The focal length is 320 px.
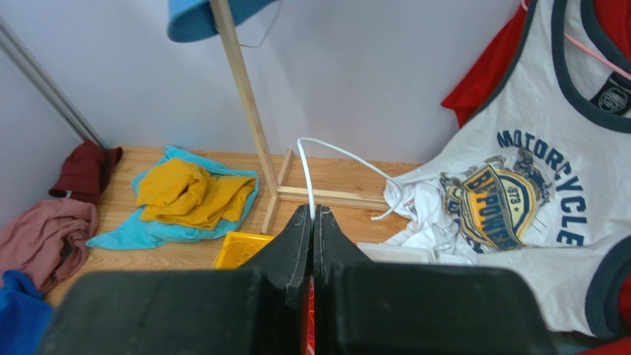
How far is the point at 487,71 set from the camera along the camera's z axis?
1.743 feet

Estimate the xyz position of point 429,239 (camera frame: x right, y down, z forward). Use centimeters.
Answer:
(21.1, 11.2, 56.5)

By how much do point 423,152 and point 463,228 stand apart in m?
0.252

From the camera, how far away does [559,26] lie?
38.7cm

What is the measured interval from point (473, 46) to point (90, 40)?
28.90 inches

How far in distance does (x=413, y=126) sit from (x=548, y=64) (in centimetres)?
29.0

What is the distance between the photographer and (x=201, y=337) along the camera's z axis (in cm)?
3.0

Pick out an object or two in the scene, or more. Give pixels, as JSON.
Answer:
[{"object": "white cable", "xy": [306, 169]}]

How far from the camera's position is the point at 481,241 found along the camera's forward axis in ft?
1.643

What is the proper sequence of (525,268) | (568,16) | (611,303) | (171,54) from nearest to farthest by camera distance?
(611,303), (568,16), (525,268), (171,54)

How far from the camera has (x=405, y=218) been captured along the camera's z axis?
673mm

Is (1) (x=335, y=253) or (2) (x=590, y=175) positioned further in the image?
(2) (x=590, y=175)

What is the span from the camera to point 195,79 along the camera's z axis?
67.7 cm

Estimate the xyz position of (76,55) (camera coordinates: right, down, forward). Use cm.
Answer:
(-50.7, -26.0, 67.9)

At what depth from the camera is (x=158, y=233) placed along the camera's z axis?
65.0 cm

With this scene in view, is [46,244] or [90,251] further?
[90,251]

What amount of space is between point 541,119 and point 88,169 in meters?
0.927

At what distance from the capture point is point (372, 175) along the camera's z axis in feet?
2.475
